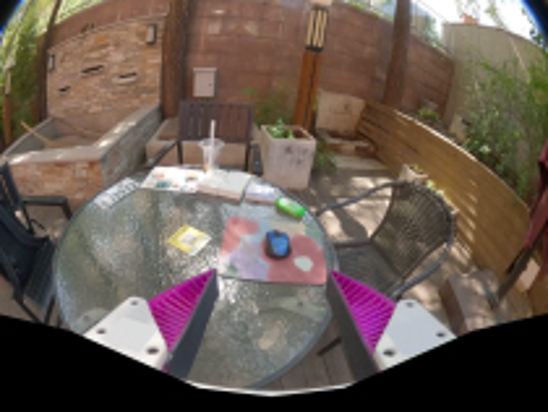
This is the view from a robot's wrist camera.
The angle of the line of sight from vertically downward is 54 deg.
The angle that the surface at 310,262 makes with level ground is 0 deg.
